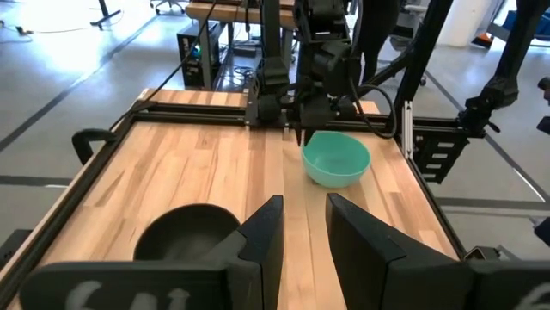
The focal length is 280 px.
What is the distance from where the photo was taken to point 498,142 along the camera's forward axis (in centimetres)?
253.0

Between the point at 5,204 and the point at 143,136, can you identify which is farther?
the point at 5,204

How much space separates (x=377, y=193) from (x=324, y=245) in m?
0.201

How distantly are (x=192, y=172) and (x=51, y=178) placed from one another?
1.746m

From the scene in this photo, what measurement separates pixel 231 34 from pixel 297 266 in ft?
10.360

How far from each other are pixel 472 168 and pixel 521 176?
0.370 metres

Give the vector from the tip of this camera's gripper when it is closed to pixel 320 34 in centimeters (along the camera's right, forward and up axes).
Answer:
(6.1, 34.5, 22.2)

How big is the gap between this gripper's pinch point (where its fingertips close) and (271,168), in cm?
56.0

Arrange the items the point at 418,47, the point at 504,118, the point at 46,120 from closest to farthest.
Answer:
the point at 418,47, the point at 46,120, the point at 504,118

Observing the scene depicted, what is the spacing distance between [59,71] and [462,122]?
369.4 cm

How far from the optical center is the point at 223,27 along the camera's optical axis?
10.143 feet

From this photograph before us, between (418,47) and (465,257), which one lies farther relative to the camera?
(418,47)

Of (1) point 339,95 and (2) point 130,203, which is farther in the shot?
(2) point 130,203

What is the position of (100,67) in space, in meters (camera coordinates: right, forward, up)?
(-2.005, 3.126, 1.023)

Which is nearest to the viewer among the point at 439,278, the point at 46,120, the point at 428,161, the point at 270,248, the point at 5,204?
the point at 439,278

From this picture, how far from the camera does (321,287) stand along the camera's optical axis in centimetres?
45.2

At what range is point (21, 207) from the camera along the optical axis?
1620mm

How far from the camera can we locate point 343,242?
84 mm

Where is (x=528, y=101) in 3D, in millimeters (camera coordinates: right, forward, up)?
(2986, 3273, 674)

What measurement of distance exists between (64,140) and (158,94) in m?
1.756

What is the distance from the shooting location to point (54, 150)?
2.019 m

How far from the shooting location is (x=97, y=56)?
10.968 ft

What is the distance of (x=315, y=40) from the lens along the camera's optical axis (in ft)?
1.481

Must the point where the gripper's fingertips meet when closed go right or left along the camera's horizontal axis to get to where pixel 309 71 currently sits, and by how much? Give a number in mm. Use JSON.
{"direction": "right", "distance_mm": 45}

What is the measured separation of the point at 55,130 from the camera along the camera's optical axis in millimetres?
2198

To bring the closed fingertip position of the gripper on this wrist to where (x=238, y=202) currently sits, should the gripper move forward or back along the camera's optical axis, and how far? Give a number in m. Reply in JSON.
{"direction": "forward", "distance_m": 0.469}

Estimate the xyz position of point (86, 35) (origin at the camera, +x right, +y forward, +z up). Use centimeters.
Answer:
(-267.1, 384.1, 170.3)
